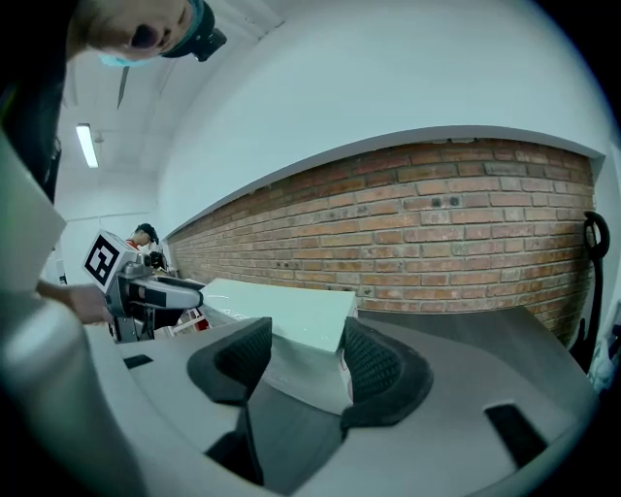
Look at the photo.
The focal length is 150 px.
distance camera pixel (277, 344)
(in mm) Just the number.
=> 100
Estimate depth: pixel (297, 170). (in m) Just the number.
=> 0.624
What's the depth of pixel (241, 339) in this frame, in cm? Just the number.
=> 6.2
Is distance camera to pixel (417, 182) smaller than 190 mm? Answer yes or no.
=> no
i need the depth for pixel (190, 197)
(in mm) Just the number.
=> 1163
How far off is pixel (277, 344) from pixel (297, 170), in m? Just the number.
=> 0.671
